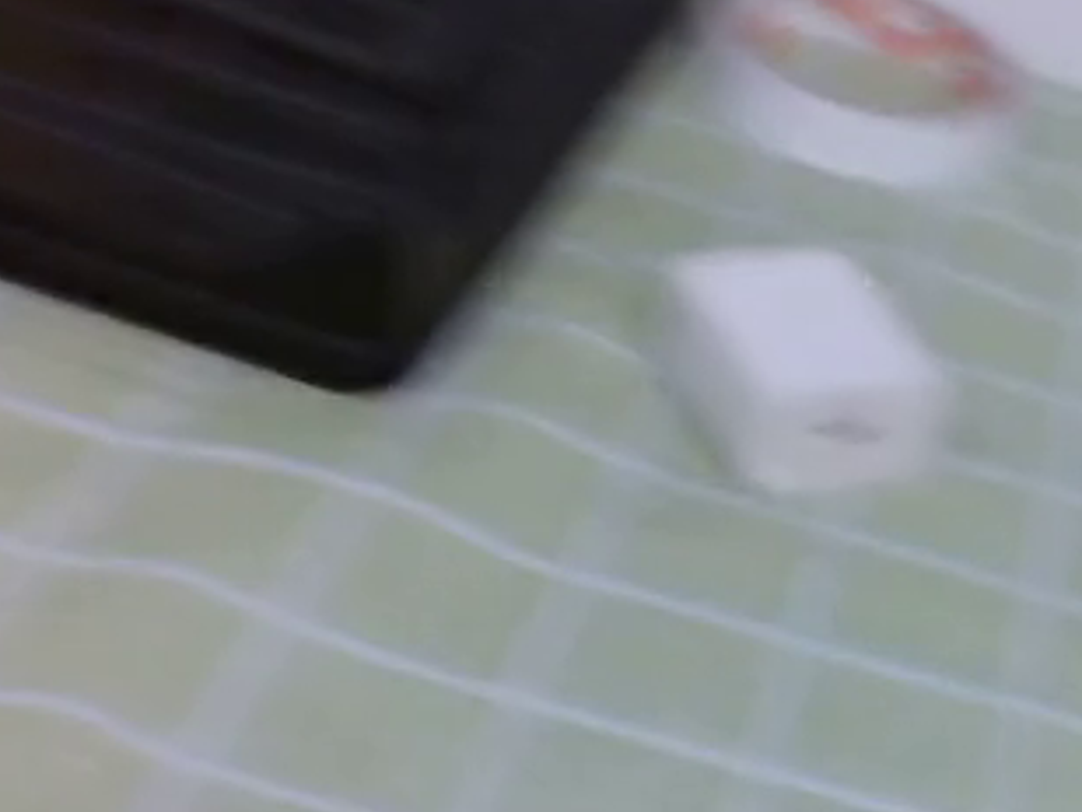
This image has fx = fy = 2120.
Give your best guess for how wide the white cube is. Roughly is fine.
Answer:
~6 centimeters.
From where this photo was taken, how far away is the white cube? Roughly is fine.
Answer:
~45 centimeters.
